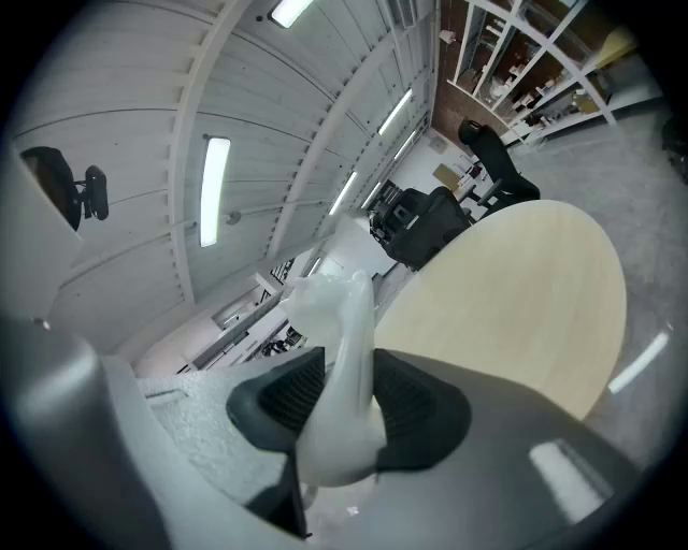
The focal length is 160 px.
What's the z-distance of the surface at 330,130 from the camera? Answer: 201.2 centimetres.
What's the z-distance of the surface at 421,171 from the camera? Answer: 522.7 centimetres.
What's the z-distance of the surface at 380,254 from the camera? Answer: 549.7 centimetres.
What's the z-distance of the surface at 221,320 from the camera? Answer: 651.2 centimetres.
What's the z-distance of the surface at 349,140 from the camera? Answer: 292.2 centimetres.
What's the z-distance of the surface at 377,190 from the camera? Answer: 584.5 centimetres.
